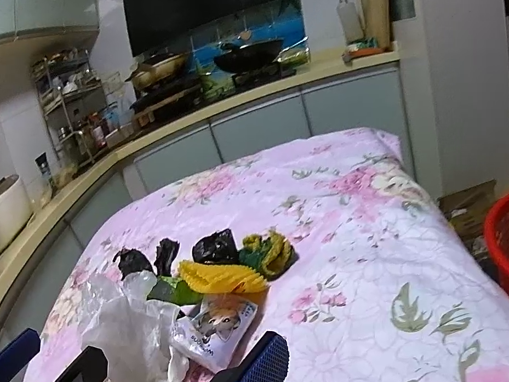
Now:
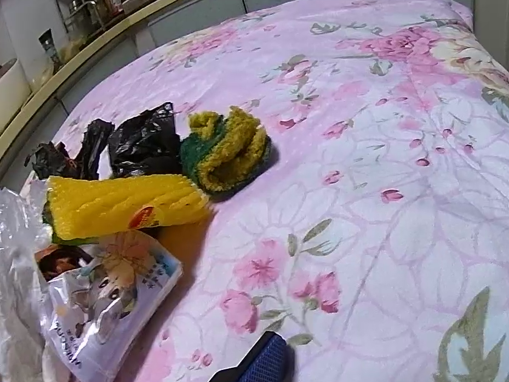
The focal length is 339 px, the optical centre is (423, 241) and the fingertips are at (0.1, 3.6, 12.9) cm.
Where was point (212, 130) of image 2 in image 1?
[259, 244]
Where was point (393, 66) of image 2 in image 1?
[351, 197]
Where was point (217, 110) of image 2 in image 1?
[257, 233]
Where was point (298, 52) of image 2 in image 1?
[290, 193]
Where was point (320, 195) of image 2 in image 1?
[327, 267]
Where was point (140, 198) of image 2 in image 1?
[239, 276]
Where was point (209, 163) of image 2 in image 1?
[267, 260]
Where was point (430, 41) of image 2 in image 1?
[371, 176]
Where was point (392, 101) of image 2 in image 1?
[354, 218]
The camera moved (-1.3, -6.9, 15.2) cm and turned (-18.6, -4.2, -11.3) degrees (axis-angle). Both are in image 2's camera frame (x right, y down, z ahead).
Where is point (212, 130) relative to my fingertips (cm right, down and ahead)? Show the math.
Same point in image 1: (259, 244)
Lens distortion: too large to triangulate
Depth by eye ~ 15.4 cm
Right of the camera ~ -11.8 cm
Down from the camera ~ -6.2 cm
From the fingertips = (right, down, depth) - fingertips = (-11.8, -6.2, 15.4) - (0.1, 3.6, 12.9) = (-11.9, -9.8, 2.5) cm
Between the fingers? no
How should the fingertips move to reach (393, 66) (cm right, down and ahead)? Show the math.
Same point in image 1: (351, 197)
Lens distortion: too large to triangulate
Depth by eye ~ 21.0 cm
Right of the camera ~ -2.1 cm
Down from the camera ~ -12.0 cm
From the fingertips = (right, down, depth) - fingertips = (-2.1, -12.0, 21.0) - (0.1, 3.6, 12.9) = (-2.2, -15.6, 8.1) cm
Between the fingers? no
